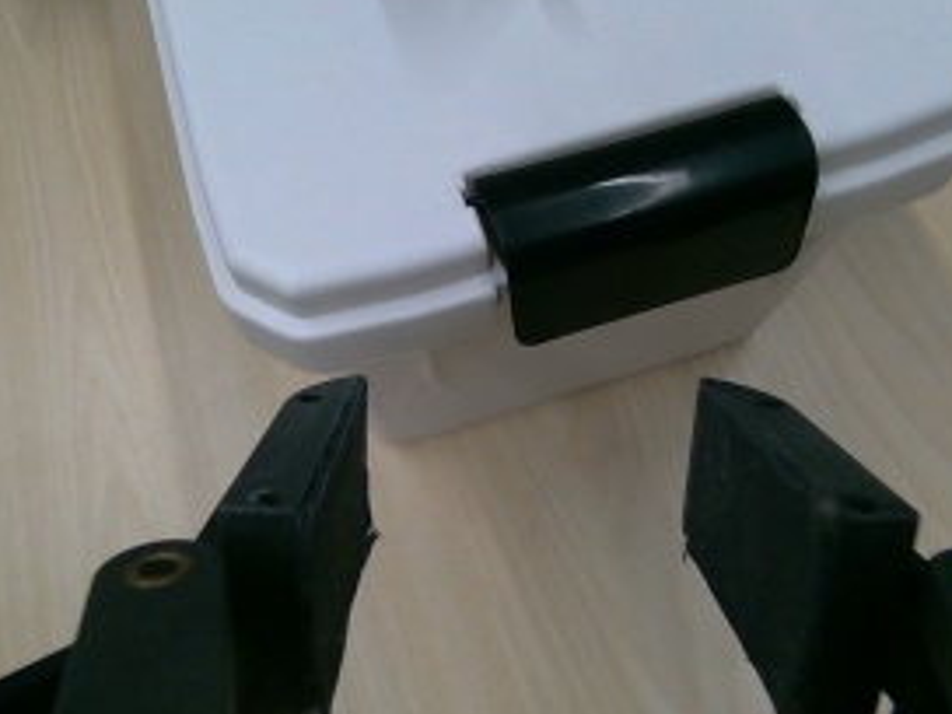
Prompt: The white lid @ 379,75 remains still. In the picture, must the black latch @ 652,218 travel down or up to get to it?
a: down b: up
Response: b

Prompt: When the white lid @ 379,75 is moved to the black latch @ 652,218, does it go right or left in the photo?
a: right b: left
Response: a

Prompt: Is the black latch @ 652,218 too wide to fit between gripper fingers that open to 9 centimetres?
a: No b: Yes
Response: a

